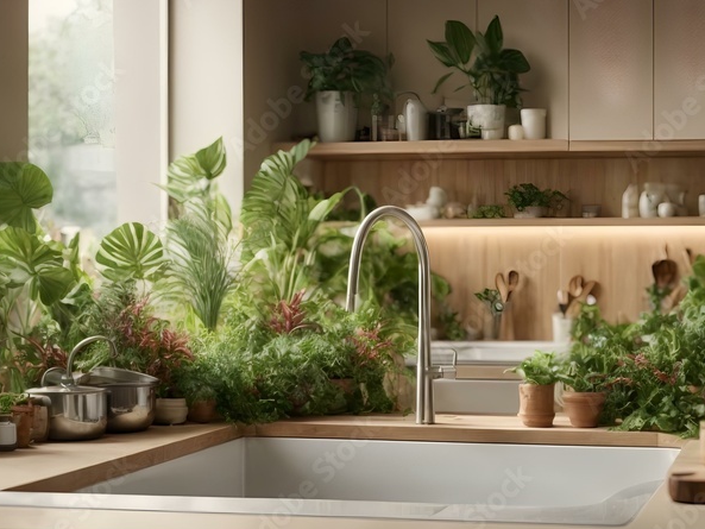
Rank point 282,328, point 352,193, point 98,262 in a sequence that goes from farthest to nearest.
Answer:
point 352,193 → point 98,262 → point 282,328

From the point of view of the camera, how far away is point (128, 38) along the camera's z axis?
4702mm

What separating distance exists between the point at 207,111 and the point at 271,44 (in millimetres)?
561

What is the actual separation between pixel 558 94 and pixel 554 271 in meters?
0.83

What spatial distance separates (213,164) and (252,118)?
535mm

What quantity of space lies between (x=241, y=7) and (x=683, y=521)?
3.57 meters

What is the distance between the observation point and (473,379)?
488cm

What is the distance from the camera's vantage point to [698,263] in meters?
5.49

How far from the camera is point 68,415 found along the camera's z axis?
2.55 m

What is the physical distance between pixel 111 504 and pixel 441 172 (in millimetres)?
4118

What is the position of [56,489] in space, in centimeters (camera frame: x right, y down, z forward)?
(-49, 37, 209)

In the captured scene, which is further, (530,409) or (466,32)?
(466,32)

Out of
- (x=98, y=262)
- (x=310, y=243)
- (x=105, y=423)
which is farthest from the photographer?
(x=310, y=243)

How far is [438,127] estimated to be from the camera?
216 inches

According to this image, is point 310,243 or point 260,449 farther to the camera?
point 310,243

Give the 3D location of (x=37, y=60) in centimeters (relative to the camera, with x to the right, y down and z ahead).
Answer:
(-97, -63, 389)

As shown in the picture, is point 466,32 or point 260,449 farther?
point 466,32

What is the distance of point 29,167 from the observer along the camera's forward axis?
3240 millimetres

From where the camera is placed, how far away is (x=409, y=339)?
354 cm

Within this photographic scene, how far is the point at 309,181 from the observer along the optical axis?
18.0 feet

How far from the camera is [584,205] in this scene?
18.6 ft

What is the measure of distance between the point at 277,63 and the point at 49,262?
2.54 metres

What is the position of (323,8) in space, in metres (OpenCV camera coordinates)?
(-0.13, -1.17, 5.78)
